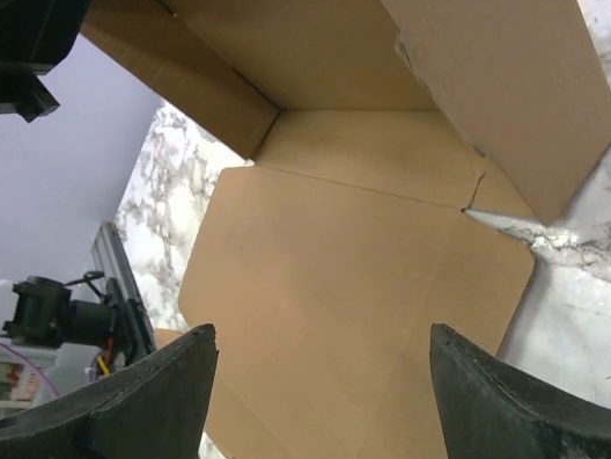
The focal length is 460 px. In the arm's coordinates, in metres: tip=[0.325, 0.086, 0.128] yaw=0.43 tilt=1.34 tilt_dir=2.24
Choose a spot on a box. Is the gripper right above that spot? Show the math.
Box: at (337, 247)
Going straight down, the gripper lands at: (494, 370)
Error right in the image ~ -0.108 m
Error up in the image ~ 0.102 m
Image right, in the arm's axes = (cos(yaw), sin(yaw)) = (cos(0.43), sin(0.43)) = (0.909, 0.417)
Image up, in the arm's axes = (-sin(yaw), cos(yaw)) = (-0.417, 0.909)
Move = error right * image right + error up * image up = -0.108 * (0.909, 0.417) + 0.102 * (-0.417, 0.909) = (-0.141, 0.048) m
Target = tip + move = (0.325, 0.086) + (-0.141, 0.048) = (0.184, 0.134) m
Distance to move = sqrt((-0.141)**2 + 0.048**2) = 0.149 m
Lined up (within 0.02 m)? 0.149 >= 0.02, so no
